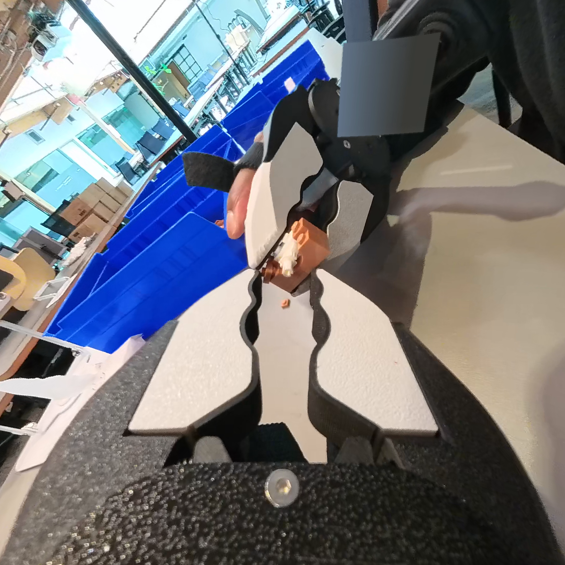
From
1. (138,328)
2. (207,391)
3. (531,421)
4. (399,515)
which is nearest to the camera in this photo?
(399,515)

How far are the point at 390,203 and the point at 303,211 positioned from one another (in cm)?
12.0

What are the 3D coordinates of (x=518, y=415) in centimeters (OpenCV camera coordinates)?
(11.4, 6.4, 13.1)

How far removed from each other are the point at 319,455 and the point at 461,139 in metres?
0.311

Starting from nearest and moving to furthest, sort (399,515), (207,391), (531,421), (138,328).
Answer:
(399,515)
(207,391)
(531,421)
(138,328)

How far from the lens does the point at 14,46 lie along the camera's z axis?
14.707 ft

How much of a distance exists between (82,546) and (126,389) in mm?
33

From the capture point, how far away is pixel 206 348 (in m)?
0.082

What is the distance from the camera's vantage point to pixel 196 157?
20.0cm

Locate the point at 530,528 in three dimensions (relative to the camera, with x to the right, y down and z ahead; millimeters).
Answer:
(42, 41, 45)

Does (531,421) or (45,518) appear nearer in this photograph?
(45,518)

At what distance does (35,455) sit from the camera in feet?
1.336

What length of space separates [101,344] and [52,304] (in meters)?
1.574

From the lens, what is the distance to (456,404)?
0.214 ft

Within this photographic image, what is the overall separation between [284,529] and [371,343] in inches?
2.09

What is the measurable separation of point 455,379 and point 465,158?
10.35 inches

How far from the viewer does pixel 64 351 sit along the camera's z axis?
171.0 centimetres

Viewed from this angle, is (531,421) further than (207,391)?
Yes

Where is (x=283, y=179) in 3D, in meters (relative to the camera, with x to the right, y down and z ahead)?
(0.001, -0.055, 0.154)

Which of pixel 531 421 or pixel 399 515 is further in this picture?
pixel 531 421

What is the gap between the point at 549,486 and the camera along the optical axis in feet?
0.365

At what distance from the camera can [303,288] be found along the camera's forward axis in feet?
0.492

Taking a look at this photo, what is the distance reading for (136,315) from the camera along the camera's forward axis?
15.43 inches
